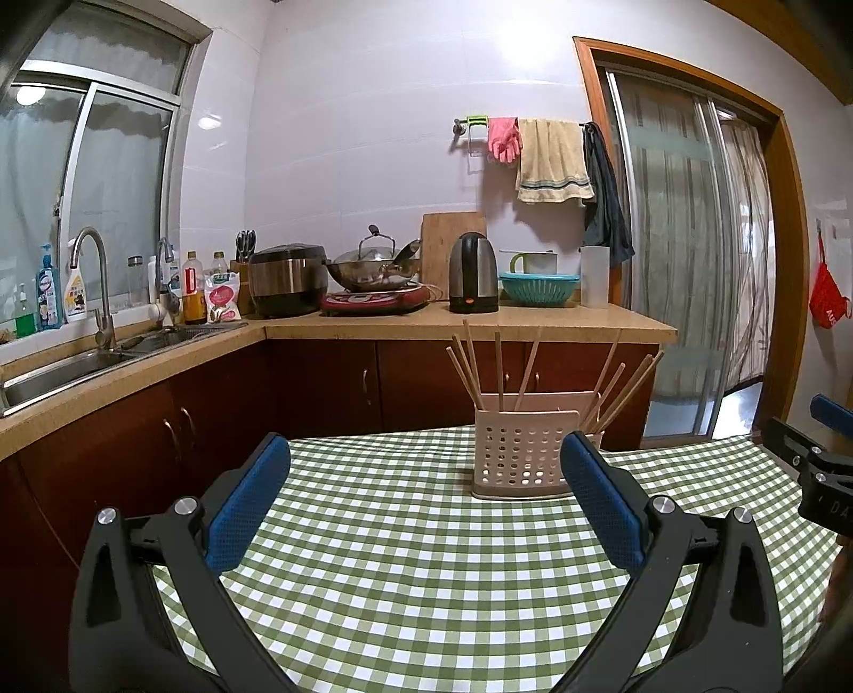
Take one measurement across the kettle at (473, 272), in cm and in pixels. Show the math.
Actual size ≈ 13.8 cm
Opposite edges: (449, 272), (496, 272)
Size in the image = 496 − 449 = 47 px
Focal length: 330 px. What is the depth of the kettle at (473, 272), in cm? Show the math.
Distance from the camera = focal length × actual size ÷ size in the image = 330 × 13.8 ÷ 47 = 96.9 cm
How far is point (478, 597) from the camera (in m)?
0.270
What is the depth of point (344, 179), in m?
1.293
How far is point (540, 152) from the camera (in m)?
1.034
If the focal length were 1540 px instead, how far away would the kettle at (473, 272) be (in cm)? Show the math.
Distance from the camera = focal length × actual size ÷ size in the image = 1540 × 13.8 ÷ 47 = 452.2 cm
